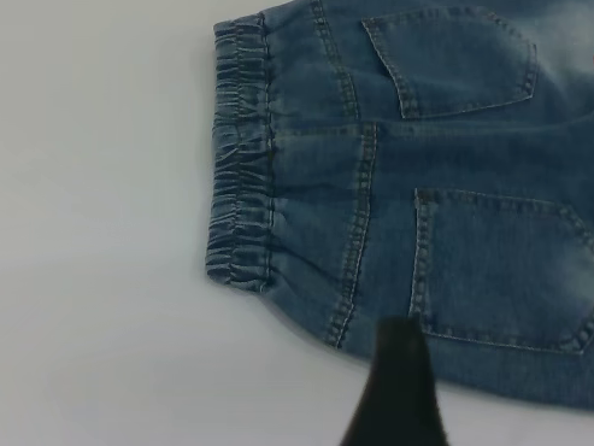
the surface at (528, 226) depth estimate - 0.52 metres
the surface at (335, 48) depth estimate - 0.61 metres
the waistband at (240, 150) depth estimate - 0.53 metres
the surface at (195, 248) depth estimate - 0.51 metres
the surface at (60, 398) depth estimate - 0.45 metres
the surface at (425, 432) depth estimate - 0.09 metres
